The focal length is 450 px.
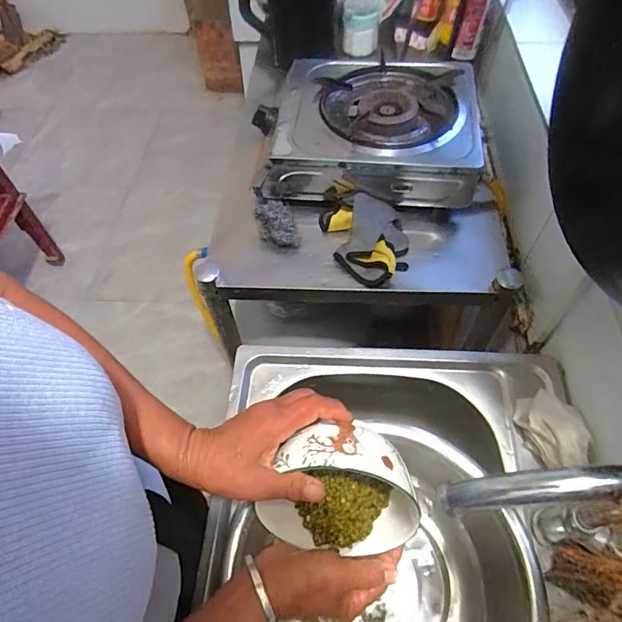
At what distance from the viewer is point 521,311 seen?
0.700 metres

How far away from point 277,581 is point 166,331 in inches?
50.23

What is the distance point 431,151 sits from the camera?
2.270ft

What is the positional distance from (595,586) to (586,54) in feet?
1.591

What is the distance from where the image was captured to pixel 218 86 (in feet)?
7.568

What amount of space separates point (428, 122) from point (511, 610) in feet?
2.285

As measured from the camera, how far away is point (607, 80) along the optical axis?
282mm

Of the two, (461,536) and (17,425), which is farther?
(461,536)

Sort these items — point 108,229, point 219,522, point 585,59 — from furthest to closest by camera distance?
point 108,229 → point 219,522 → point 585,59

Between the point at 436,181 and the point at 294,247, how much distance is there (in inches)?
9.52

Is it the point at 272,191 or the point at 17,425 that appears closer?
the point at 17,425

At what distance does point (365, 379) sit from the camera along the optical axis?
624 mm

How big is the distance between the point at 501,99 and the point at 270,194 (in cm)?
51.1

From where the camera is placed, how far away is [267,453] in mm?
355

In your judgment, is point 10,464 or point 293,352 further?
point 293,352

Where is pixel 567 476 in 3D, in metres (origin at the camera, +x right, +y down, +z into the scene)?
(0.129, 0.083, 0.226)

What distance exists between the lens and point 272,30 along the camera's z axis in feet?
3.887

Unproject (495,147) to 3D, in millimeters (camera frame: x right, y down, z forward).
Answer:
(377, -335, 923)

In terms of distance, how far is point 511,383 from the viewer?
57.4 centimetres

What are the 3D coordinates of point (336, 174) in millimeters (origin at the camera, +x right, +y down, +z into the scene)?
(41, -214, 708)

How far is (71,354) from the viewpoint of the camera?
27.3 cm

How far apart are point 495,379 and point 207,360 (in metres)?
1.048

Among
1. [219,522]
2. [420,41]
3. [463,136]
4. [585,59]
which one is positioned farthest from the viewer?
[420,41]
